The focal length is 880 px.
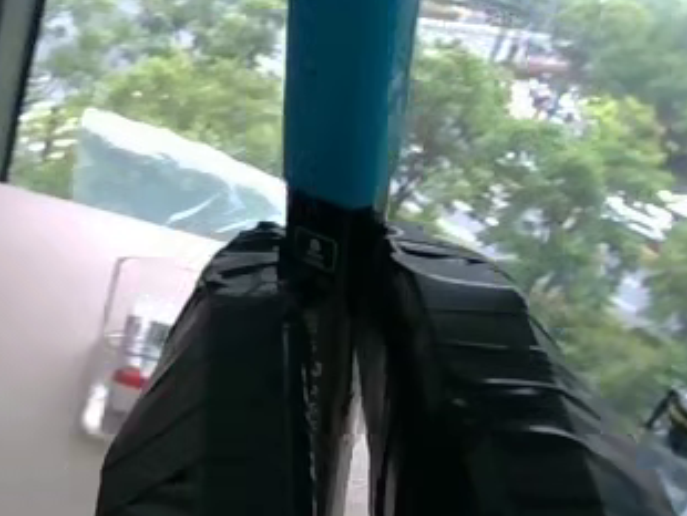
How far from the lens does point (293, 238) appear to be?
91 millimetres

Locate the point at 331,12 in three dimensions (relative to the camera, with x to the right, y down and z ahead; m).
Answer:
(-0.001, -0.022, 0.077)

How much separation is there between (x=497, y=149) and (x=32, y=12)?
0.572 metres

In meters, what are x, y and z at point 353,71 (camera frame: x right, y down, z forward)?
(0.001, -0.017, 0.080)

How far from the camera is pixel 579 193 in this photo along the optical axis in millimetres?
1135

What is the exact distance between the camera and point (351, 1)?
7.6cm

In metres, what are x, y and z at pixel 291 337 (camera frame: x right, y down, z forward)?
(-0.004, 0.006, 0.070)

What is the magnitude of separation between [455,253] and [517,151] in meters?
1.040

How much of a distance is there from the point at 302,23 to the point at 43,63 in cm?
97.0

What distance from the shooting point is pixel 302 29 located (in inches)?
3.09

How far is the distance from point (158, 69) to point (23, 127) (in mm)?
170

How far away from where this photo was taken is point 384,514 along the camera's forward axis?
0.247 feet

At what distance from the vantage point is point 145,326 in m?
0.487

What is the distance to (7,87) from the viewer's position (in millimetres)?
905

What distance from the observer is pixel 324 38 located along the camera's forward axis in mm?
78

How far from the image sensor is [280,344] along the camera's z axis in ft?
0.226
